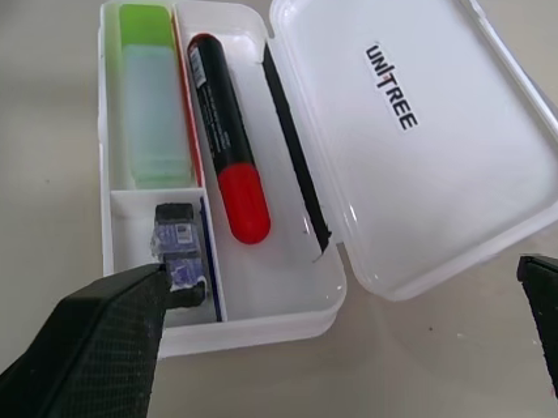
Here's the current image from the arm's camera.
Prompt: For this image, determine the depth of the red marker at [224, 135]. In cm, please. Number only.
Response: 23.0

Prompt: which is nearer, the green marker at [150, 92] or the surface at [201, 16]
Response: green marker at [150, 92]

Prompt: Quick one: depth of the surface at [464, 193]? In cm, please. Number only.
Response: 17.8

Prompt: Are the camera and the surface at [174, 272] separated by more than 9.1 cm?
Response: yes

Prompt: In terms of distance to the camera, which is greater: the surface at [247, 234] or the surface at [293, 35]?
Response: surface at [293, 35]

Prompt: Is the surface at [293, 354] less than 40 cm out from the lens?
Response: yes

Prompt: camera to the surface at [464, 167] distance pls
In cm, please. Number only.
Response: 18.1

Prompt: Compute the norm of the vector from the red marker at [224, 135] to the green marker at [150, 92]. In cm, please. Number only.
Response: 4.8

